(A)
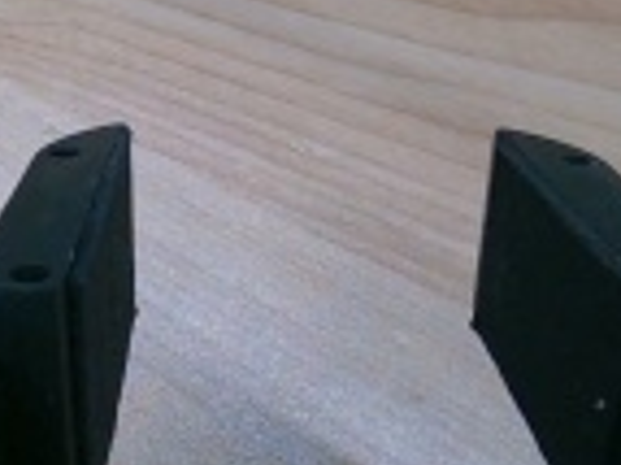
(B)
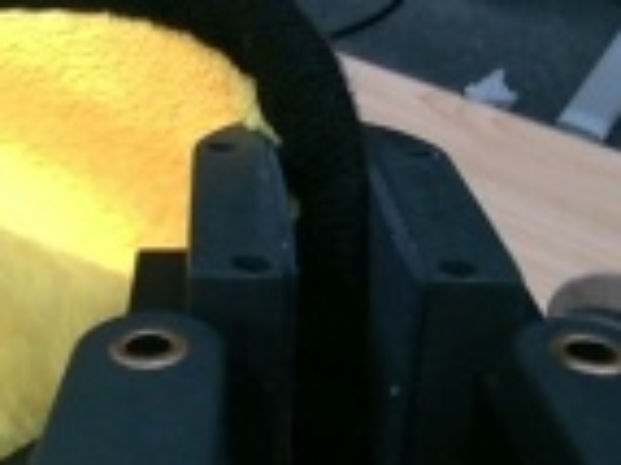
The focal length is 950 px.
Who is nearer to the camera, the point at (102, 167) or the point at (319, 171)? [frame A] The point at (102, 167).
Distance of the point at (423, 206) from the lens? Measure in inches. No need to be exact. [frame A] About 6 inches from the camera.
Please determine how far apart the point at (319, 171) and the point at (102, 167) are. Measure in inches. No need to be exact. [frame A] They're about 3 inches apart.
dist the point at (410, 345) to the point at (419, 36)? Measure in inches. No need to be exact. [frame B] Looks like 58 inches.
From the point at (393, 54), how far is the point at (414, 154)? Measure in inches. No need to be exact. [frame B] Roughly 55 inches in a straight line.
